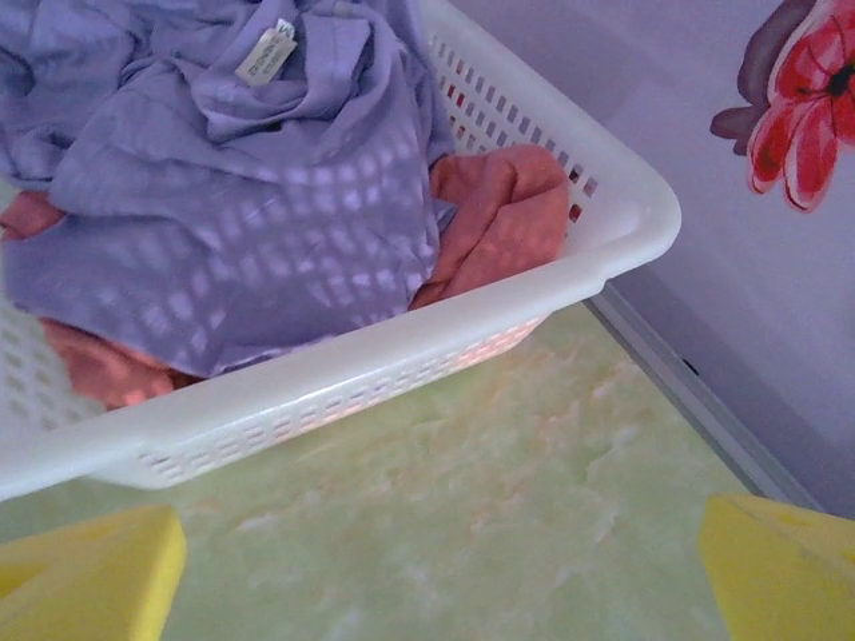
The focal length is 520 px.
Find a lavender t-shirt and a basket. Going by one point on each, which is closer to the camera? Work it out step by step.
Lavender t-shirt: at (241, 174), depth ~ 22.7 cm
Basket: at (401, 354), depth ~ 14.3 cm
Depths: 14.3 < 22.7
Closer to the camera: basket
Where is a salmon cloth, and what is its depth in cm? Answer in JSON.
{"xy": [501, 214], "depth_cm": 23.9}
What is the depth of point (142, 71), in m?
0.26
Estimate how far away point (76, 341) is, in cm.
19.5
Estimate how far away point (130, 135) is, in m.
0.23
